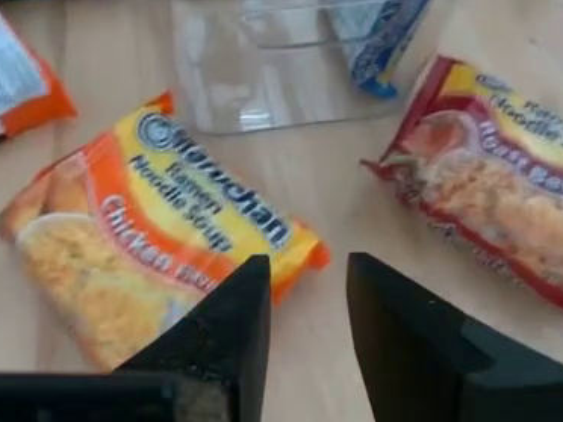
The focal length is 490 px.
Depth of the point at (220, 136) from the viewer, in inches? 11.3 in.
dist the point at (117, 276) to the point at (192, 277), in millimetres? 33 mm.
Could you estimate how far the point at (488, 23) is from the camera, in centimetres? 34.6 cm.
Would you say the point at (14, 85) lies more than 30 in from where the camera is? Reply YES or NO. NO.
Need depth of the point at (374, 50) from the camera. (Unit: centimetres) 26.4 cm.
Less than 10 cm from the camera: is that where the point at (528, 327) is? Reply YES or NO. NO.
